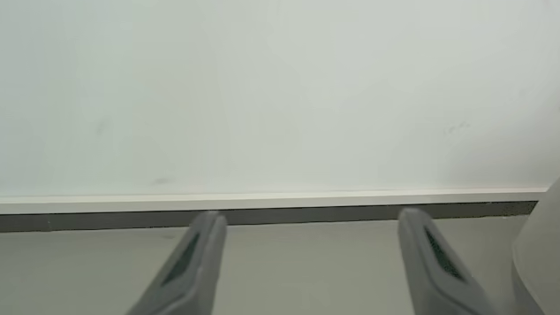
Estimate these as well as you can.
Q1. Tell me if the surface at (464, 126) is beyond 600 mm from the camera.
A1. Yep.

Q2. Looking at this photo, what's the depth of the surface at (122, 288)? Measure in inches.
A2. 25.9 in.

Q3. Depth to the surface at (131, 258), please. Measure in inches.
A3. 27.8 in.

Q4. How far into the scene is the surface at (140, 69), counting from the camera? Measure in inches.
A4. 24.1 in.

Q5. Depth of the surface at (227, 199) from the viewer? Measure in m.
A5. 0.748 m.

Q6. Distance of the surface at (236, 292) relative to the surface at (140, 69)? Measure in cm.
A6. 35.8 cm.

